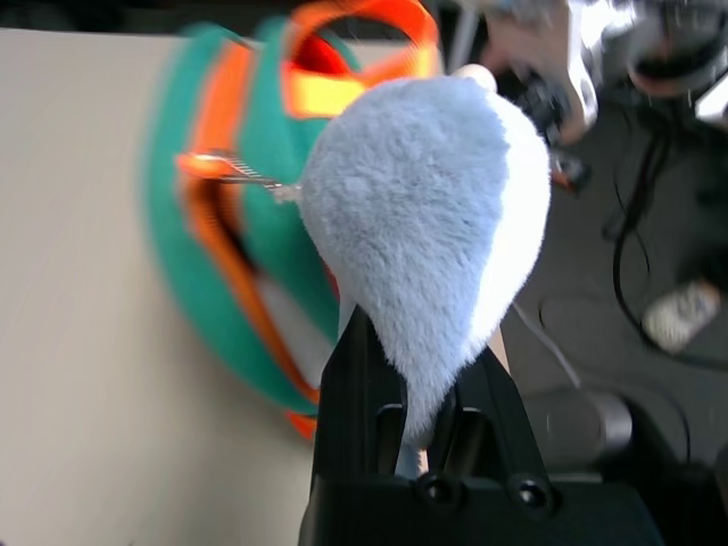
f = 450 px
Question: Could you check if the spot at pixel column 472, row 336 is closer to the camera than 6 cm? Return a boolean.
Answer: false

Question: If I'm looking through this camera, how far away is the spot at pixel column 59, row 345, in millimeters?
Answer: Its depth is about 376 mm.

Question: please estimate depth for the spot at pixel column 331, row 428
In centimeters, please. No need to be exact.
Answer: 8 cm from the camera.

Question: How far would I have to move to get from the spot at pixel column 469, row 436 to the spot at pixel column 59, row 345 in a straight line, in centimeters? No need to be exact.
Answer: I get 40 cm.

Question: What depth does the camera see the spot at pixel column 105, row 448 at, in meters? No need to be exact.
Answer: 0.34 m from the camera.

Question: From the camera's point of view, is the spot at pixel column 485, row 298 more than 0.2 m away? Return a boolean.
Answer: false

